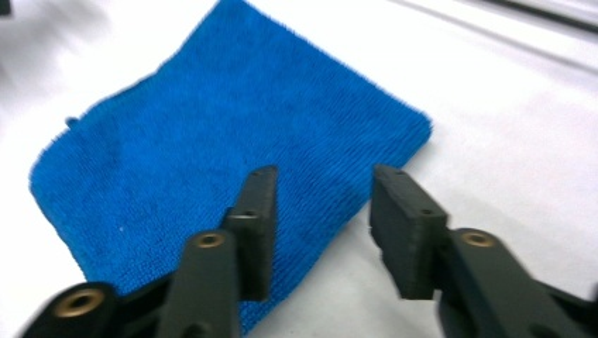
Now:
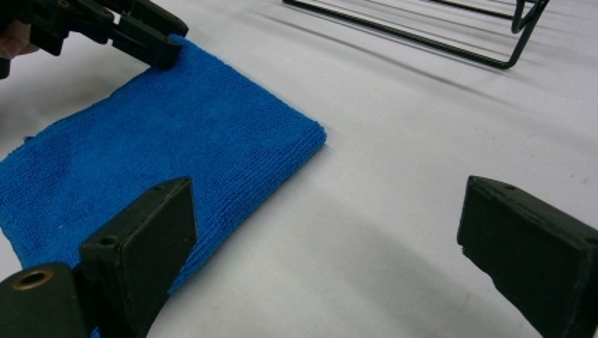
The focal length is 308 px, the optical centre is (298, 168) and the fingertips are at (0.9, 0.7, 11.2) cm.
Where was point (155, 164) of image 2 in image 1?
[225, 156]
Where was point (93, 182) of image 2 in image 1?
[152, 176]
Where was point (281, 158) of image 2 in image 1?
[387, 158]
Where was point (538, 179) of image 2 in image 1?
out of view
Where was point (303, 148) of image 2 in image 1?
[411, 146]
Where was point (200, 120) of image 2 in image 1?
[273, 104]
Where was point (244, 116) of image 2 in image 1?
[332, 102]
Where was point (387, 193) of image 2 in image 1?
[512, 204]
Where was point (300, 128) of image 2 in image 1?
[405, 121]
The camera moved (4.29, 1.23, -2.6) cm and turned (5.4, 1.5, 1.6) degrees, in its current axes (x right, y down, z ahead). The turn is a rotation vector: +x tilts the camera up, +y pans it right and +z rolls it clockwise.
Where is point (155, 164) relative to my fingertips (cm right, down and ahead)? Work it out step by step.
Match in image 1: (225, 156)
Lens distortion: small
With the camera's turn undone = (225, 156) rotated by (-5.4, -1.5, -1.6) degrees = (216, 187)
Disparity in x = 216 − 155 = 61 px
Pixels from centre = 216 − 298 = -82 px
Depth = (focal length × move right − pixels from centre × move ahead) / disparity = (308 × 4.29 − (-82) × (-2.6)) / 61 = (1321.32 − 213.2) / 61 = 1108.12 / 61 = 18.2 cm
Right of the camera = (x − centre x) × depth / focal length = (155 − 298) × 18.2 / 308 = -8.4 cm
Down from the camera = (y − centre y) × depth / focal length = (164 − 168) × 18.2 / 308 = -0.2 cm
From the fingertips = (right, down, depth) − fingertips = (-8.4, -0.2, 18.2) − (0.9, 0.7, 11.2) = (-9.3, -0.9, 7.0) cm
Would the fingertips close on that exact spot? no
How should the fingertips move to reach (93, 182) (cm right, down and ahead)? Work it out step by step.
Match in image 1: (152, 176)
Lens distortion: small
With the camera's turn undone = (152, 176) rotated by (-5.4, -1.5, -1.6) degrees = (142, 210)
Disparity in x = 142 − 93 = 49 px
Pixels from centre = 142 − 298 = -156 px
Depth = (focal length × move right − pixels from centre × move ahead) / disparity = (308 × 4.29 − (-156) × (-2.6)) / 49 = (1321.32 − 405.6) / 49 = 915.72 / 49 = 18.7 cm
Right of the camera ≈ -12.6 cm
Down from the camera ≈ 0.8 cm
From the fingertips = (right, down, depth) − fingertips = (-12.6, 0.8, 18.7) − (0.9, 0.7, 11.2) = (-13.5, 0.1, 7.5) cm
Would the fingertips close on that exact spot? no
